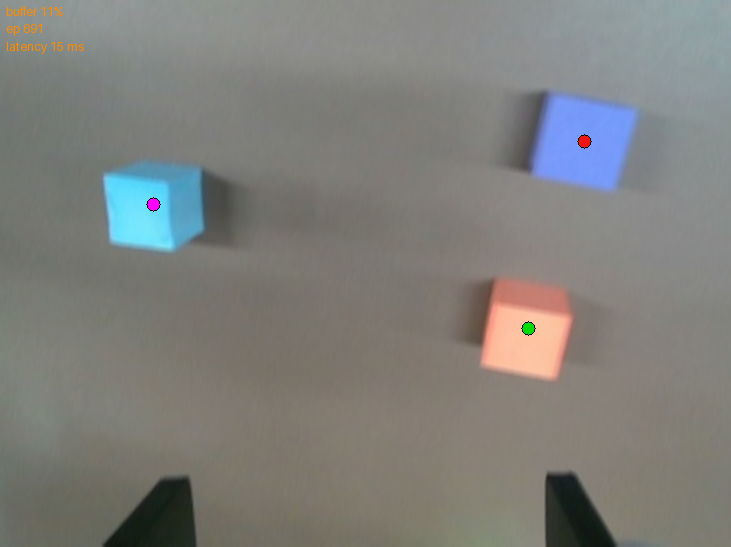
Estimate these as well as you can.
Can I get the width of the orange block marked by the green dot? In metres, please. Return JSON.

{"estimate_m": 0.069}

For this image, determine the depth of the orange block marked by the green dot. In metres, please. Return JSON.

{"estimate_m": 0.492}

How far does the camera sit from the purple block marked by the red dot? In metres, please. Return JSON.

{"estimate_m": 0.428}

